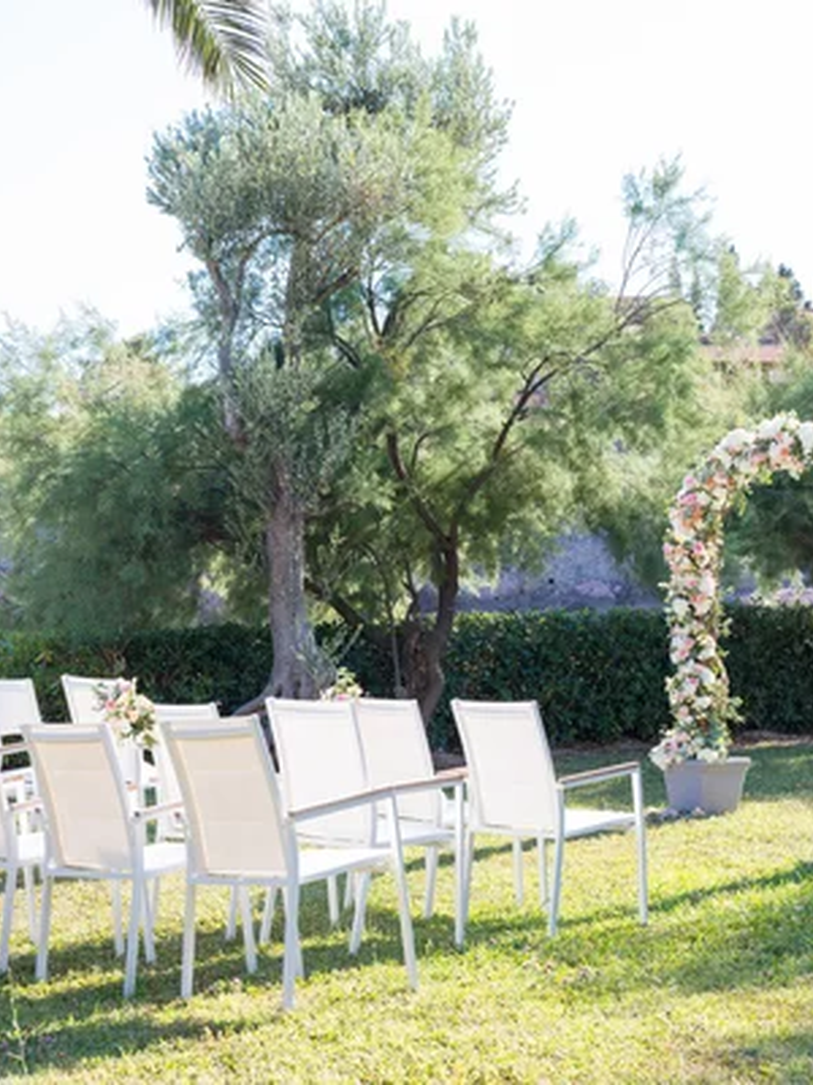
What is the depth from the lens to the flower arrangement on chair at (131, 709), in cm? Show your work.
Opposite edges: (106, 684), (154, 745)
Physical span parallel to the image plane ≈ 36.9 cm
Span in pixels = √((154 - 106)² + (745 - 684)²) = 78 px
Focal length ≈ 1520 px
Distance = focal length · physical span / span in pixels = 1520 · 36.9 / 78 = 719.1 cm
